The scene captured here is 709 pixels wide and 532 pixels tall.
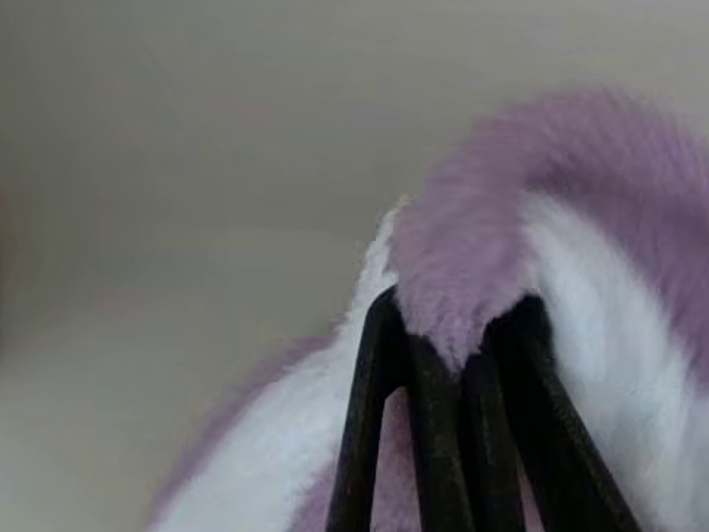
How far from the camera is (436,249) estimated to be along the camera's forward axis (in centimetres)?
12.0

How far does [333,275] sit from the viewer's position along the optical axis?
0.233 m

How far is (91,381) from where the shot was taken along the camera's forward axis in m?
0.214

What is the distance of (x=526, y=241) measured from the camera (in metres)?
0.119

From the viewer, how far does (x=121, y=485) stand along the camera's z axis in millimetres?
198

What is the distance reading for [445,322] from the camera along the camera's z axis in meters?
0.115

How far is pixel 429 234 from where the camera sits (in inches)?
4.79

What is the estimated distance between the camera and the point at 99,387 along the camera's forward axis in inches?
8.40
